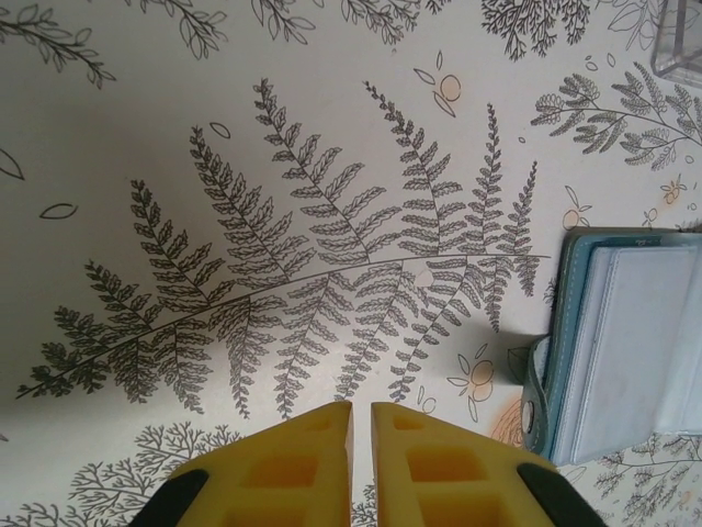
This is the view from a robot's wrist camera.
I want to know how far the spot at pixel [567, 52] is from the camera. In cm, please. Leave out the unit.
14.2
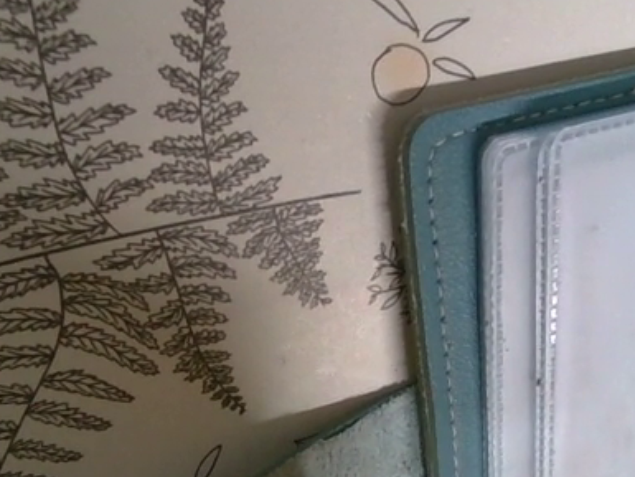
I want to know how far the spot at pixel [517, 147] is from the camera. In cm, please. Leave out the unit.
8.6
